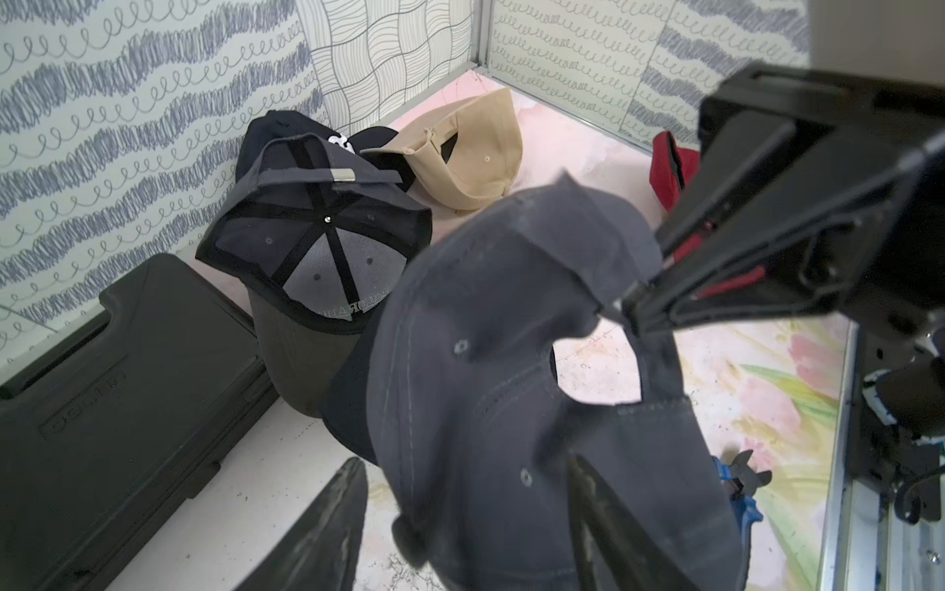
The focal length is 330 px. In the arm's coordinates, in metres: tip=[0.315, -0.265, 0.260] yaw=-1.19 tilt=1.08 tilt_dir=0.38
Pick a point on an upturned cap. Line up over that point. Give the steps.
Upturned cap: pixel (317, 240)
Where the gripper would land: (462, 515)
Error right in the picture ≈ -0.180 m
Error up in the picture ≈ 0.266 m
Picture right, in the arm's axes = (cos(yaw), sin(yaw)) = (cos(-1.19), sin(-1.19)) = (0.372, -0.928)
Picture up, in the arm's axes = (-sin(yaw), cos(yaw)) = (0.928, 0.372)
Move = error right · picture right + error up · picture up = -0.180 · (0.372, -0.928) + 0.266 · (0.928, 0.372) = (0.180, 0.266) m
Goal = tip + move = (0.315, -0.265) + (0.180, 0.266) = (0.495, 0.001) m
Length of the move = √(0.180² + 0.266²) = 0.321 m
Already lined up (within 0.02 m)? 0.321 ≥ 0.02, so no
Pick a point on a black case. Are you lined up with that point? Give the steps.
Black case: pixel (118, 368)
Where the gripper would land: (462, 515)
Error right in the picture ≈ -0.297 m
Error up in the picture ≈ 0.096 m
Picture right, in the arm's axes = (cos(yaw), sin(yaw)) = (cos(-1.19), sin(-1.19)) = (0.372, -0.928)
Picture up, in the arm's axes = (-sin(yaw), cos(yaw)) = (0.928, 0.372)
Move = error right · picture right + error up · picture up = -0.297 · (0.372, -0.928) + 0.096 · (0.928, 0.372) = (-0.021, 0.311) m
Goal = tip + move = (0.315, -0.265) + (-0.021, 0.311) = (0.294, 0.046) m
Length of the move = √((-0.021)² + 0.311²) = 0.312 m
Lined up (within 0.02 m)? 0.312 ≥ 0.02, so no
